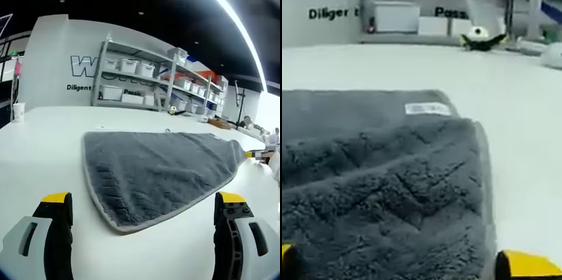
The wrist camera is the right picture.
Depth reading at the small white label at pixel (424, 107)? Around 306 mm
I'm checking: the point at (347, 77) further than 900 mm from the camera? No
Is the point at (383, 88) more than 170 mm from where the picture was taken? Yes
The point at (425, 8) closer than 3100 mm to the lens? Yes
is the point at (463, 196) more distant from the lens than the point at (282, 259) Yes
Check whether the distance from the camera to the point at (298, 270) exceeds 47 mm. Yes
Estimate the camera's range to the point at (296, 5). Around 2218 mm
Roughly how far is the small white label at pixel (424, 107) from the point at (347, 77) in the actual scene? Around 216 mm
